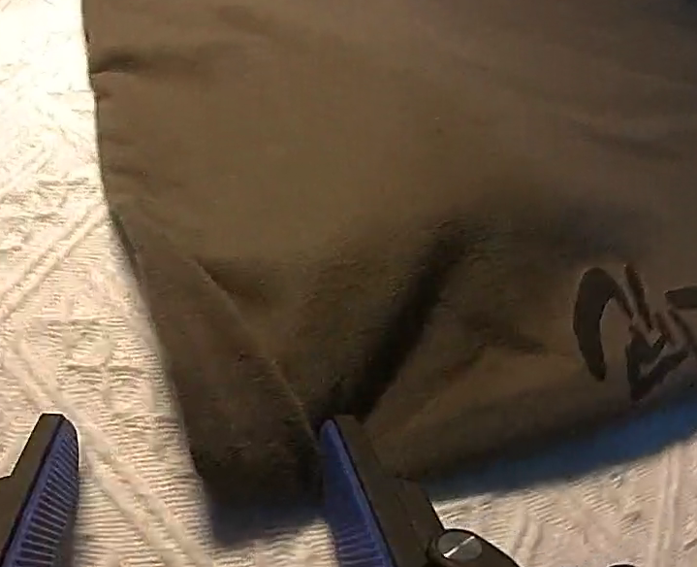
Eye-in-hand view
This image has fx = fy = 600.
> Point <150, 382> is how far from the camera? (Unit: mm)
Maybe 132 millimeters.
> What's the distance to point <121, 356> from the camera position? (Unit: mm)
Roughly 134 millimeters from the viewpoint.
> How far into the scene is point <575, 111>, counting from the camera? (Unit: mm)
The camera is 228 millimeters from point <575, 111>.
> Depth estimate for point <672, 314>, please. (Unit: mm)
Maybe 164 millimeters.
